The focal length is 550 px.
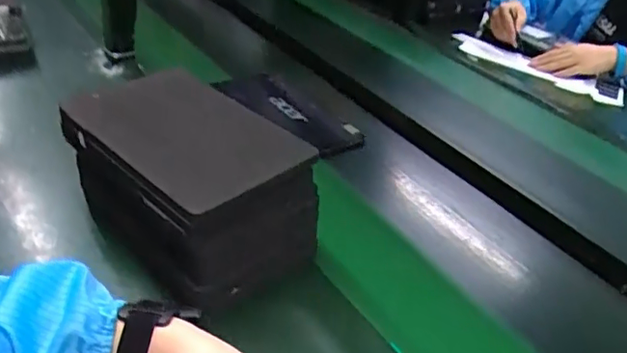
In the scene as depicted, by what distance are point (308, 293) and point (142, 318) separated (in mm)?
216

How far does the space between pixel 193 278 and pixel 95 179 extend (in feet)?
0.55

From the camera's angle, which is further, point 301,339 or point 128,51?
point 128,51

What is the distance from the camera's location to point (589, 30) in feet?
4.29

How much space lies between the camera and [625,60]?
1067mm

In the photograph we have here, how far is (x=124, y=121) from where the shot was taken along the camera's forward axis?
0.59 metres

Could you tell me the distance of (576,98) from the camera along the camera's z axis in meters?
1.08

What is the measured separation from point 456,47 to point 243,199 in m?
0.88

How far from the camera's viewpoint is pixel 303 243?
21.86 inches

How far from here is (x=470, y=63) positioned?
1180 millimetres

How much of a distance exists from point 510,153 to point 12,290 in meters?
1.00

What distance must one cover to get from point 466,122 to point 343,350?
2.344 feet

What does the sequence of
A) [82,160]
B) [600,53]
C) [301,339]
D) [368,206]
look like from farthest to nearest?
[600,53], [368,206], [82,160], [301,339]

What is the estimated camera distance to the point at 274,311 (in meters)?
0.54

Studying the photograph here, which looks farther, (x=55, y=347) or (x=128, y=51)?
(x=128, y=51)

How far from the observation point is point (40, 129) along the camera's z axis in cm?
84.8

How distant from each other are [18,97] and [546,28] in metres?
1.12

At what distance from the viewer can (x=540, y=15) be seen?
4.499 ft

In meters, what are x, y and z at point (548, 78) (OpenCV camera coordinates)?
(0.475, -0.198, 1.105)

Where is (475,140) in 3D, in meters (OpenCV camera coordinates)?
(0.335, -0.075, 1.133)

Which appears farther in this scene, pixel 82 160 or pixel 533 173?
pixel 533 173

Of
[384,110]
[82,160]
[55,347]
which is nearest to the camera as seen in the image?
[55,347]

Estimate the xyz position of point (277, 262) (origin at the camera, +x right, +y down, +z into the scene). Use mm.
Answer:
(-36, 85, 540)
